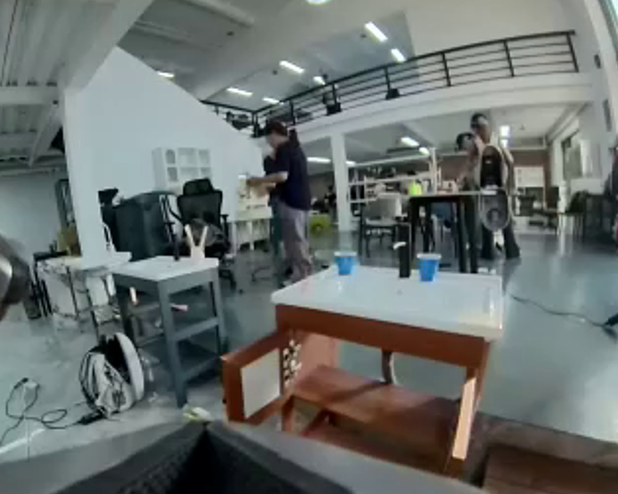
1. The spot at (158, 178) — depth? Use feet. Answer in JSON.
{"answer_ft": 12.9}
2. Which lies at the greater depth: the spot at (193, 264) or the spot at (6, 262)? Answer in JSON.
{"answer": "spot at (193, 264)"}
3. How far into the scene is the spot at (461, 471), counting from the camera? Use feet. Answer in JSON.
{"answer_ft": 1.3}
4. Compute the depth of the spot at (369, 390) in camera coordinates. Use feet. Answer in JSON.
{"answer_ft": 3.1}
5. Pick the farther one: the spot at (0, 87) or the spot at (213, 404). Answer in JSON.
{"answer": "spot at (0, 87)"}
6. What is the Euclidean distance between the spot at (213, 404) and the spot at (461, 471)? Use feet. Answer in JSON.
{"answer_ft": 4.5}
